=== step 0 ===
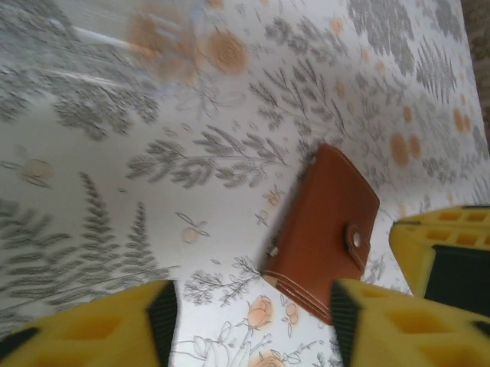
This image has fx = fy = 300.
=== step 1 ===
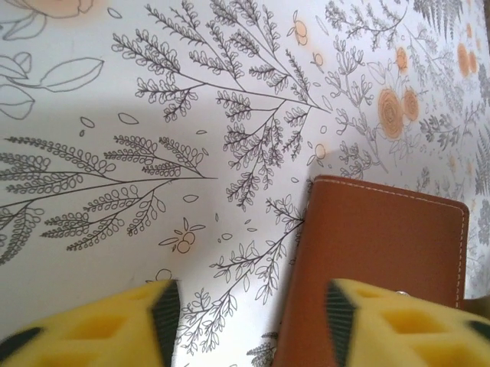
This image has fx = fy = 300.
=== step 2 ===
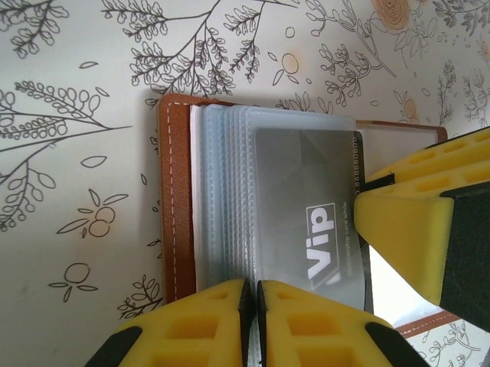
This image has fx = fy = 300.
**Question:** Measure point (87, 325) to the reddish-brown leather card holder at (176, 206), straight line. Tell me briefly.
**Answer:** Best guess: 40 millimeters.

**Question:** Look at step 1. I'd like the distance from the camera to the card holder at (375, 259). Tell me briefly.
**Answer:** 137 millimeters.

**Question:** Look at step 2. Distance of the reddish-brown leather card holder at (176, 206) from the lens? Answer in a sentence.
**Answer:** The reddish-brown leather card holder at (176, 206) sits about 91 millimeters away.

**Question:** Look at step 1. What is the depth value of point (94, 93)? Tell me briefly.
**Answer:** 98 millimeters, roughly.

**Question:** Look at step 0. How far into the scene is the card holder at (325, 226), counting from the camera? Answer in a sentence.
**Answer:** I'd say 199 millimeters.

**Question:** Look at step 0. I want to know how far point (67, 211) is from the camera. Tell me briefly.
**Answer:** Somewhere near 123 millimeters.

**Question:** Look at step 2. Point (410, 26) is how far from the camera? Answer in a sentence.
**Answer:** It's about 182 millimeters away.

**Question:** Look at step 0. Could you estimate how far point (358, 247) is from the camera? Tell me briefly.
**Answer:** Roughly 214 millimeters.

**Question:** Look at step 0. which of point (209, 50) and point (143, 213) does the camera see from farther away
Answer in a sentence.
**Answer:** The more distant is point (209, 50).

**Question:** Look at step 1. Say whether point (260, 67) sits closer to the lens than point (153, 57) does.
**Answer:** No.

